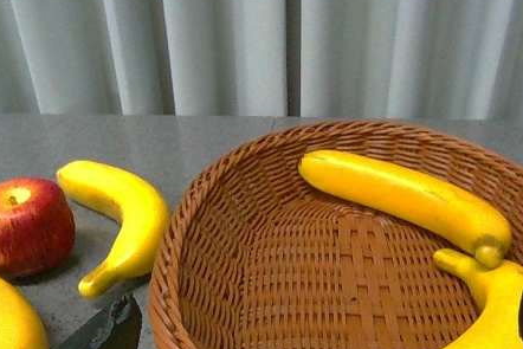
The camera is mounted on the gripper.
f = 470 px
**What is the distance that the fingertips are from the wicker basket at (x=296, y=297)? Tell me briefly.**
214mm.

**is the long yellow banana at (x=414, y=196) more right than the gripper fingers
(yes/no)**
Yes

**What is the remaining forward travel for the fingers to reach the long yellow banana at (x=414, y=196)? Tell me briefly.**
Looks like 233mm.

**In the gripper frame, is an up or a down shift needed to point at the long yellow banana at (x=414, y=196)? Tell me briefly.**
You'd move down.

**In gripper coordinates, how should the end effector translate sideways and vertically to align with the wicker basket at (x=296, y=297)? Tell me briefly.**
The gripper should go 4mm to the right and 143mm down.

